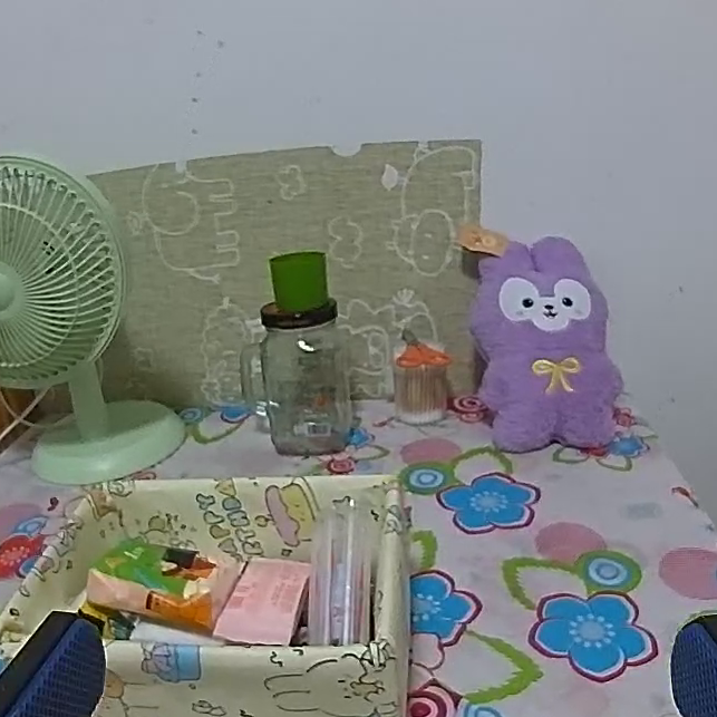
**In this photo, would you say the purple plush rabbit is down or up from the pale yellow-green fabric box @ column 320, row 714?**
up

**Direction check: does moving the purple plush rabbit to the pale yellow-green fabric box @ column 320, row 714 mean going left or right in the image?**
left

**Along the camera's depth axis, is the purple plush rabbit farther or closer than the pale yellow-green fabric box @ column 320, row 714?**
farther

**Is the width of the purple plush rabbit shorter than 5.3 cm?**
Nope.

